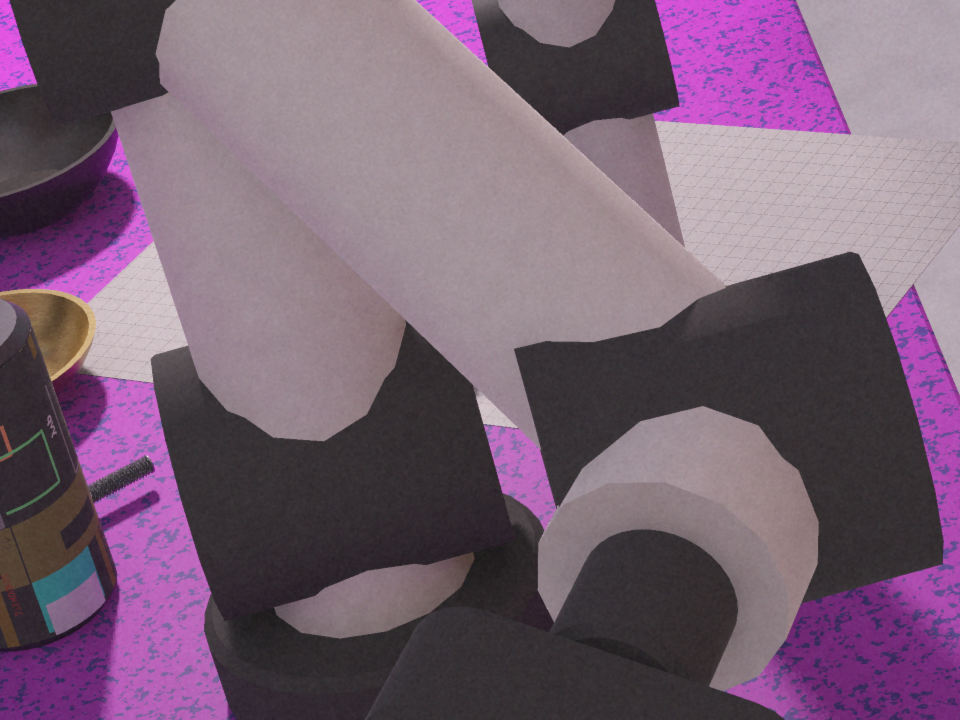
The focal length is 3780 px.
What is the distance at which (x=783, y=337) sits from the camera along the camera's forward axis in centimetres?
107.7

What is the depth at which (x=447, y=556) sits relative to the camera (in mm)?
1303

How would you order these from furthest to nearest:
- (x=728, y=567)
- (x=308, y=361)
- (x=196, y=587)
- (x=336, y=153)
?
(x=196, y=587), (x=308, y=361), (x=336, y=153), (x=728, y=567)

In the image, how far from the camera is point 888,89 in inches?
141.64

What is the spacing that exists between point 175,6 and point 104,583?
1.091ft

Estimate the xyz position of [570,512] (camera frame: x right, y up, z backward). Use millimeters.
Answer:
(25, -43, -1054)

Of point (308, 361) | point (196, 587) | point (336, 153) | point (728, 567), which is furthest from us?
point (196, 587)

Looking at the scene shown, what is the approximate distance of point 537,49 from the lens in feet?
4.32

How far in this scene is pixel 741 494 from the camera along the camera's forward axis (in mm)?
1044

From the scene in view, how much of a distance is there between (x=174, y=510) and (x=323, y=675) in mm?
199

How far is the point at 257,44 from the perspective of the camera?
114.3 centimetres

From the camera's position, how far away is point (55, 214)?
1689 millimetres

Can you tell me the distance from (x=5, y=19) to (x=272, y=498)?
0.71 meters

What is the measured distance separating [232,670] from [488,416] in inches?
8.08

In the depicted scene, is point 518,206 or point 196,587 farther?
point 196,587

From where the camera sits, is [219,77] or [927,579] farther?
[927,579]

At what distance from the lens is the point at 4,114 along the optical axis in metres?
1.76

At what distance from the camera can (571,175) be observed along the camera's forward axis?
112.1cm

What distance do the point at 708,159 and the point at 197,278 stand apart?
42.8cm

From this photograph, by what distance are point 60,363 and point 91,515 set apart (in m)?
0.18

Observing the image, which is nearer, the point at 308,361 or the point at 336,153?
the point at 336,153

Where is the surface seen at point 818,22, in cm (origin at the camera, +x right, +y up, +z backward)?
(33.6, 33.5, -375.0)

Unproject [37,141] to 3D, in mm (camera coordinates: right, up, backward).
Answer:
(-205, 101, -1755)
